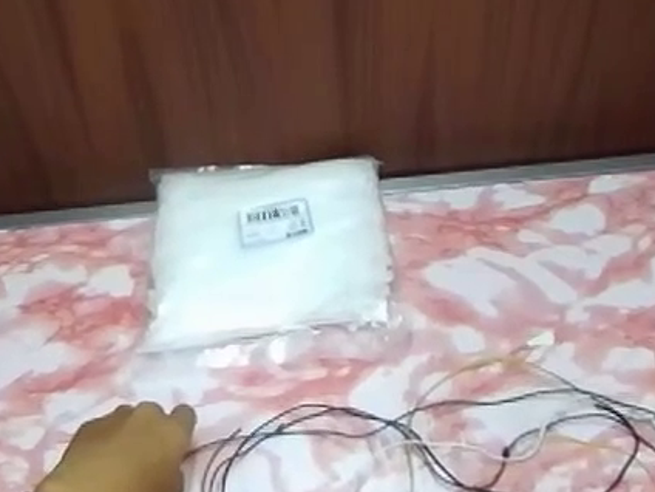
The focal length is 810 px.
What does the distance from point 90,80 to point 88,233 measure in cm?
16.2

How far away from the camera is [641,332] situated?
0.748m

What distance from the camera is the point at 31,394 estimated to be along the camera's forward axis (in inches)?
28.38

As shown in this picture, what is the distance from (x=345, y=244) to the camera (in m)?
0.774

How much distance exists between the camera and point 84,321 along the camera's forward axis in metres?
0.769

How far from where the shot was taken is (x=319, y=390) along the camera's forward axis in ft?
2.352

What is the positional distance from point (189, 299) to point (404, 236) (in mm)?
225

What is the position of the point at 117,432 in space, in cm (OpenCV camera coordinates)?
(-14.8, 12.9, 58.3)

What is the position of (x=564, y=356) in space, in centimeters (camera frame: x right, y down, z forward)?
(20.5, 9.3, 73.3)

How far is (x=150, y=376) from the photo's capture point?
2.388 ft

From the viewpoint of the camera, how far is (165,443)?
1.936 ft

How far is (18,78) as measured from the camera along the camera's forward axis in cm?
76.7

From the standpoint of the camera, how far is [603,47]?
2.683ft

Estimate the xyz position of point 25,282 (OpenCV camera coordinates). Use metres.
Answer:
(-0.300, 0.036, 0.802)
